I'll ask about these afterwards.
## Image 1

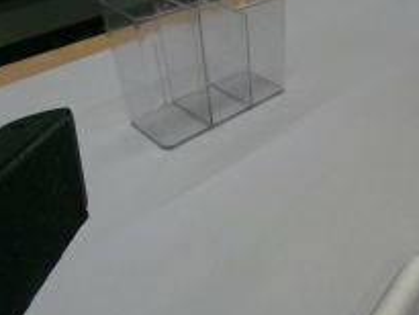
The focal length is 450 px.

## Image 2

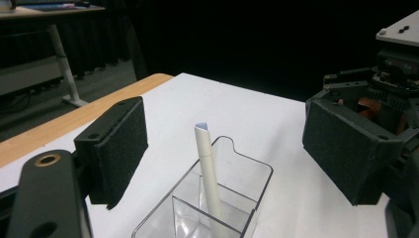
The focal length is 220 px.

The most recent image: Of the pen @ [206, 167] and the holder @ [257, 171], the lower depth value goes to the pen.
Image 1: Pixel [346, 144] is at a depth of 31.9 cm.
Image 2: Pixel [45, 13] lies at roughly 102.0 cm from the camera.
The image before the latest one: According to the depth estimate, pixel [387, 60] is 41.9 cm from the camera.
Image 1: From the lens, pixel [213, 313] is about 22.4 cm away.
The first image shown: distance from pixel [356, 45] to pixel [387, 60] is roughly 4.7 cm
